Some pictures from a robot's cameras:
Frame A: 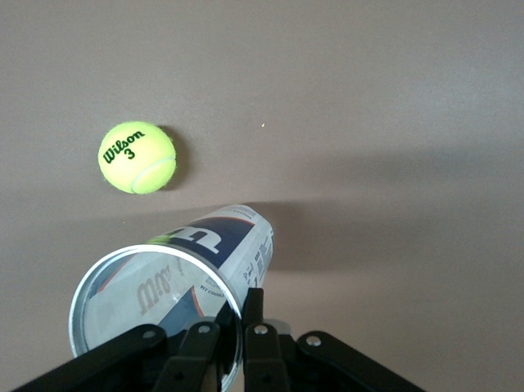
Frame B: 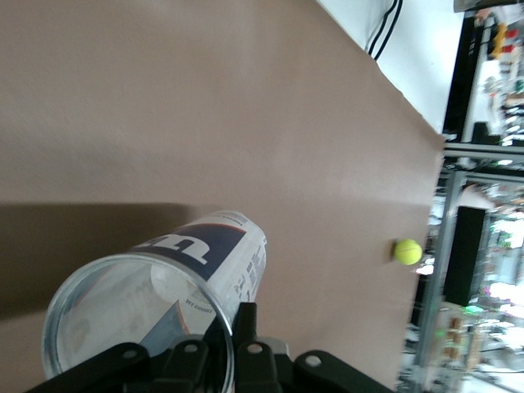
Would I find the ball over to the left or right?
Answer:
right
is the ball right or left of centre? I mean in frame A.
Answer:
left
